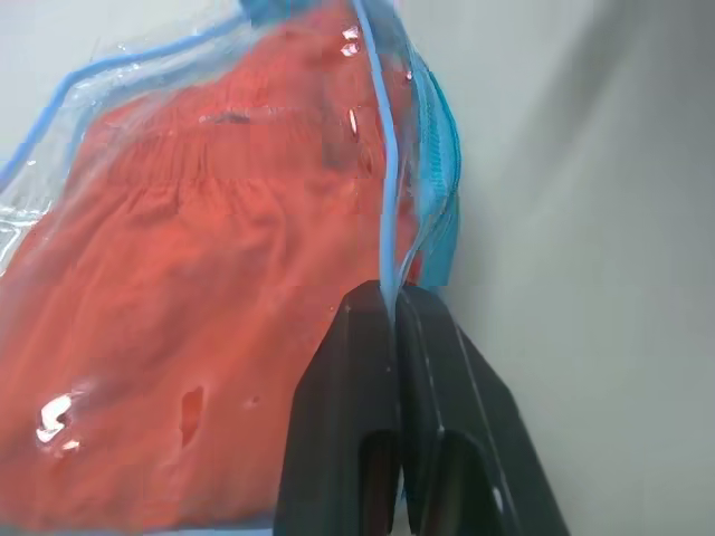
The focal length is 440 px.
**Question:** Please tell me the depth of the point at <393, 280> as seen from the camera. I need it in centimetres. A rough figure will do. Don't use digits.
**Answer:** Nine centimetres

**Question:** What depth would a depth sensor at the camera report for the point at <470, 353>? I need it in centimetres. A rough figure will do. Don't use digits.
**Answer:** Seven centimetres

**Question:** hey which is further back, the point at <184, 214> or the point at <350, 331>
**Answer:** The point at <184, 214>

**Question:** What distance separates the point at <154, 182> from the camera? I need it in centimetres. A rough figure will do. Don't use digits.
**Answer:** Seventeen centimetres

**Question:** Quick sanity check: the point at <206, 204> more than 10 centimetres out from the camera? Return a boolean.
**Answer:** True

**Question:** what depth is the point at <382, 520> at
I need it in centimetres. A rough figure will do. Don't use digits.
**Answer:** Six centimetres

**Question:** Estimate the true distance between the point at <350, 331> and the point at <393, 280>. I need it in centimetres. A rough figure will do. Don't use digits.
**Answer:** Two centimetres

